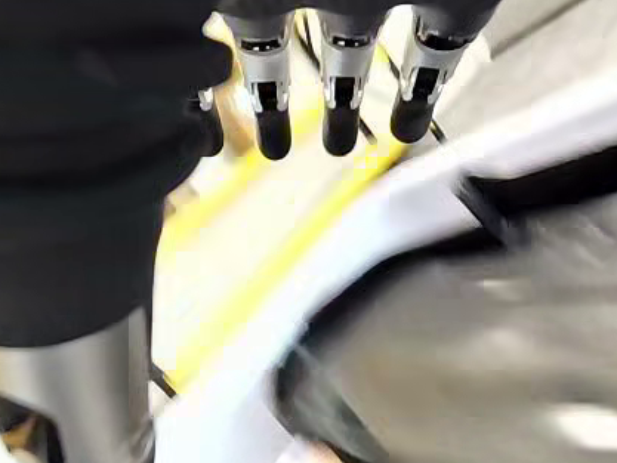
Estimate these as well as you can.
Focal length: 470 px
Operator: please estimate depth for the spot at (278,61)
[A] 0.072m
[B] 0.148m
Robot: [B] 0.148m
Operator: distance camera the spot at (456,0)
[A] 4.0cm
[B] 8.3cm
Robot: [B] 8.3cm
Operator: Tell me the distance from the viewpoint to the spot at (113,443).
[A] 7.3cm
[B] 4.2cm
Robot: [A] 7.3cm
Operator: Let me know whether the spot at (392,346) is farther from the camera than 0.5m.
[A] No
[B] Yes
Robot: [A] No
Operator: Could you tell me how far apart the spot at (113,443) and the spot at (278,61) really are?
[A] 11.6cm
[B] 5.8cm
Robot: [A] 11.6cm
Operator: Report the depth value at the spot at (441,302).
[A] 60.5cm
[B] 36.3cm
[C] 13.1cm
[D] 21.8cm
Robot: [D] 21.8cm
